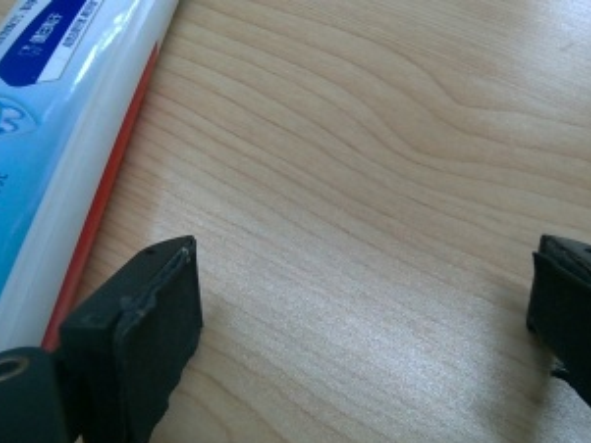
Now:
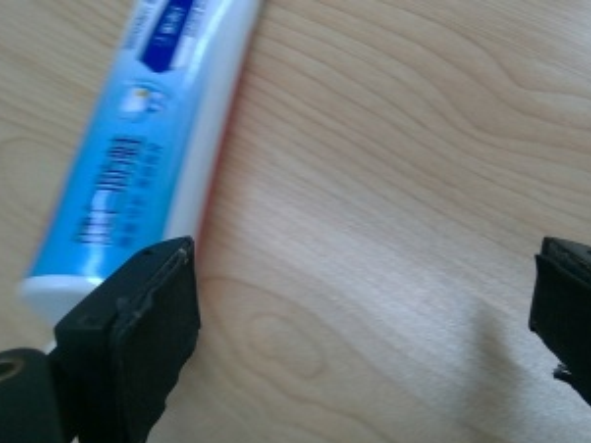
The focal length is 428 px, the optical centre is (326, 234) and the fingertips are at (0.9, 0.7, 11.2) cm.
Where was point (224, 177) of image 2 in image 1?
[116, 214]
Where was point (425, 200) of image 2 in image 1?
[357, 234]
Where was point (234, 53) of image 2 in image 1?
[129, 69]
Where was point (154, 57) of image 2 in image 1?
[15, 69]
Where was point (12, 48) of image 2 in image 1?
out of view
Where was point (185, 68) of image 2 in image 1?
[57, 82]
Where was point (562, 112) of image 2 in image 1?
[507, 130]
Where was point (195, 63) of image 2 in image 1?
[76, 77]
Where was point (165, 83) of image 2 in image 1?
[24, 98]
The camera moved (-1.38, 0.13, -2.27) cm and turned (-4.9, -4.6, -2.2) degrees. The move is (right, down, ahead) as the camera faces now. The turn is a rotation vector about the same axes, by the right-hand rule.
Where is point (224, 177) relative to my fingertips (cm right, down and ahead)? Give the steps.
Same point in image 1: (116, 214)
Lens distortion: small
Corrected for the turn = (116, 214) rotated by (4.9, 4.6, 2.2) degrees = (157, 171)
Shift in x = 157 - 224 = -67 px
Pixels from centre = 157 - 326 = -169 px
Depth = (focal length · move right - pixels from centre · move ahead) / shift = (428 · (-1.38) - (-169) · (-2.27)) / (-67) = (-590.64 - 383.63) / (-67) = -974.27 / (-67) = 14.5 cm
Right of the camera = (x - centre x) · depth / focal length = (224 - 326) · 14.5 / 428 = -3.5 cm
Down from the camera = (y - centre y) · depth / focal length = (177 - 234) · 14.5 / 428 = -1.9 cm
Offset = (right, down, depth) - fingertips = (-3.5, -1.9, 14.5) - (0.9, 0.7, 11.2) = (-4.4, -2.6, 3.3) cm
Would the fingertips close on that exact spot? no
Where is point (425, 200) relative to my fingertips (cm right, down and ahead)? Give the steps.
Same point in image 1: (357, 234)
Lens distortion: small
Corrected for the turn = (357, 234) rotated by (4.9, 4.6, 2.2) degrees = (393, 199)
Shift in x = 393 - 425 = -32 px
Pixels from centre = 393 - 326 = 67 px
Depth = (focal length · move right - pixels from centre · move ahead) / shift = (428 · (-1.38) - 67 · (-2.27)) / (-32) = (-590.64 - (-152.09)) / (-32) = -438.55 / (-32) = 13.7 cm
Right of the camera = (x - centre x) · depth / focal length = (425 - 326) · 13.7 / 428 = 3.2 cm
Down from the camera = (y - centre y) · depth / focal length = (200 - 234) · 13.7 / 428 = -1.1 cm
Offset = (right, down, depth) - fingertips = (3.2, -1.1, 13.7) - (0.9, 0.7, 11.2) = (2.3, -1.8, 2.5) cm
Would the fingertips close on that exact spot? no
